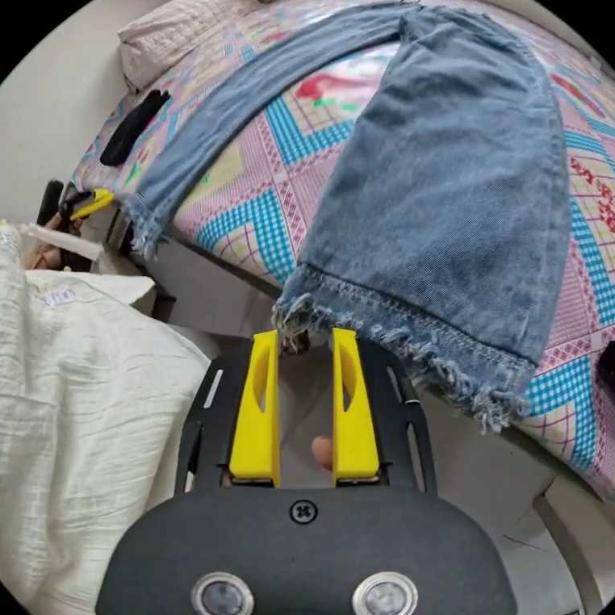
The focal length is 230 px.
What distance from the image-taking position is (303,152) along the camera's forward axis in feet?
0.649

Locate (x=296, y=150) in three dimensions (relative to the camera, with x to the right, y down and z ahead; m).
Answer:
(-0.011, -0.158, 0.202)

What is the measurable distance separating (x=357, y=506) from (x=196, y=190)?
1.032 feet

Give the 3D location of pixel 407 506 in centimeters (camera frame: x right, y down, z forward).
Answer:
(2.4, 4.6, 3.7)

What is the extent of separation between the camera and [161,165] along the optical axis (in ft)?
0.922

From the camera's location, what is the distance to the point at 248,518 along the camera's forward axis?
0.037m

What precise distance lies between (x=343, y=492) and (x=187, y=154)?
1.240 feet

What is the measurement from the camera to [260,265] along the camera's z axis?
19.3cm

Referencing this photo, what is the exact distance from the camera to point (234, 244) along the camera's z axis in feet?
0.674

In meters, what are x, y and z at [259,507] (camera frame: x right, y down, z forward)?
(-0.012, 0.046, 0.039)

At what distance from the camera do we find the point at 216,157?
0.767ft

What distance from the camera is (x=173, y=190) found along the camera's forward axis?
9.86 inches

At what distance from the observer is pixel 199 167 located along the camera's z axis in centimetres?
23.4

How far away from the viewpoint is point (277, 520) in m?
0.037
